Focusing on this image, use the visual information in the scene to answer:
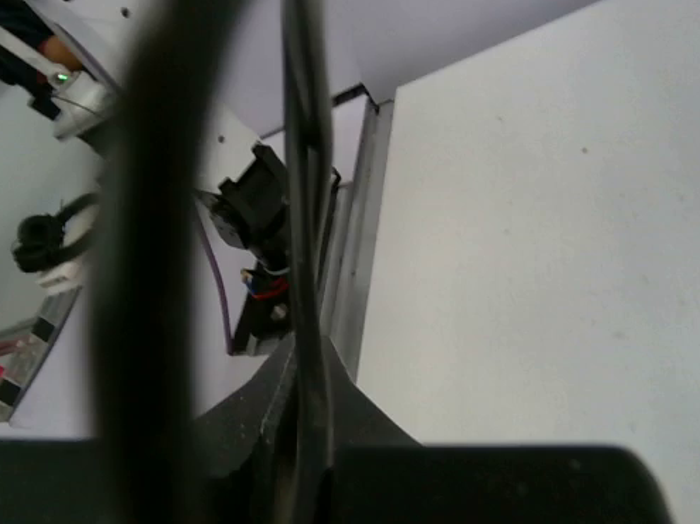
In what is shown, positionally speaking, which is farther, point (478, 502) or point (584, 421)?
point (584, 421)

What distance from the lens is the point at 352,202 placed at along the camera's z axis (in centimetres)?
64.5

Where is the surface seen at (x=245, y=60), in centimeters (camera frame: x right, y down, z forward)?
(-14.9, -28.7, 79.4)

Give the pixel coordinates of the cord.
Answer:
(307, 123)

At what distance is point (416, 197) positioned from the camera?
587 mm

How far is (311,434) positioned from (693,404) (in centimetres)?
32.4

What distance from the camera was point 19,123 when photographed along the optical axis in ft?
5.989

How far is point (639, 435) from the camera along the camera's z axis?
32.8 cm

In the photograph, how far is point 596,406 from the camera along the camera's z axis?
0.353 meters

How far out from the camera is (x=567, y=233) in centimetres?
45.5

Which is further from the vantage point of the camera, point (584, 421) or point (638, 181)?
point (638, 181)

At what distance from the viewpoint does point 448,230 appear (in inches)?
20.83

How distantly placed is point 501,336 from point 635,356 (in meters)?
0.094

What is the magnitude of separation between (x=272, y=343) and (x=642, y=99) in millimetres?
415

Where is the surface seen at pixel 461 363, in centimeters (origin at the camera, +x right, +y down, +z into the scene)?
(8.5, 7.8, 42.4)

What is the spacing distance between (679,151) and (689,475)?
0.266m

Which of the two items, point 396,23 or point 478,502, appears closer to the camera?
point 478,502

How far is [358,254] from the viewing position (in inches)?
22.72
